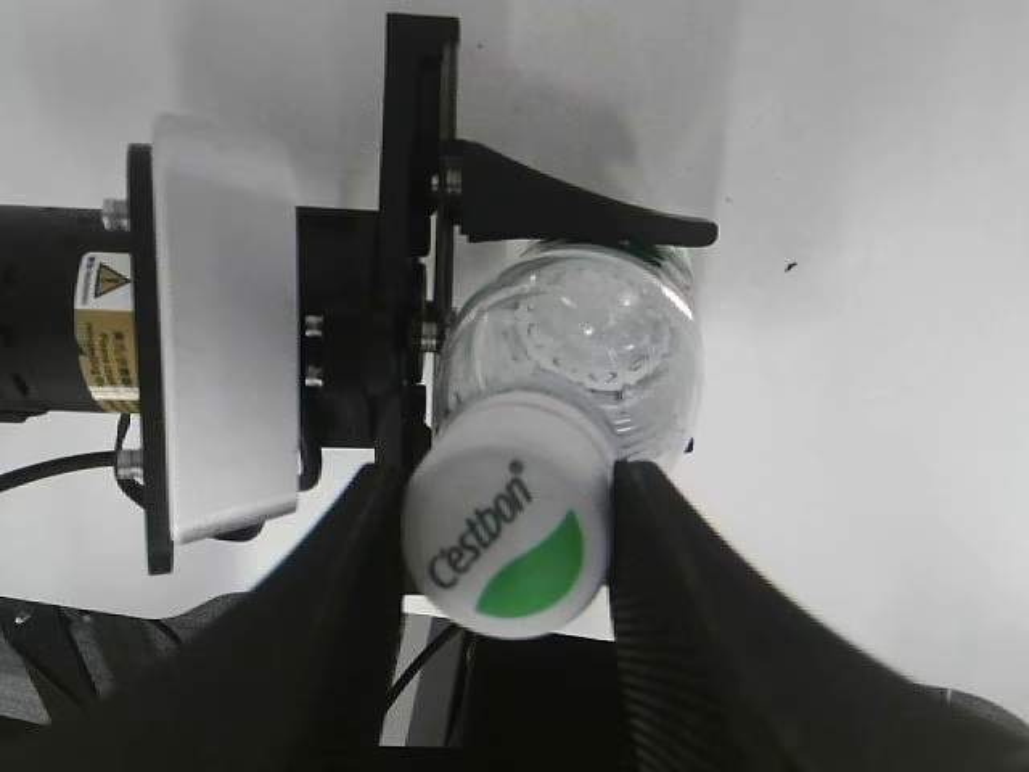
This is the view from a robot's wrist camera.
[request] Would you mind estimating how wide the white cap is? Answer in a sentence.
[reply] For the white cap, the width is 28 mm.
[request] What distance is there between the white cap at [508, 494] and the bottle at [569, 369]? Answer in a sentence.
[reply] The 3D distance between the white cap at [508, 494] and the bottle at [569, 369] comes to 59 mm.
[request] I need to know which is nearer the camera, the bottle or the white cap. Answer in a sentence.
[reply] Comparing the bottle with the white cap, the nearer to the camera is the white cap.
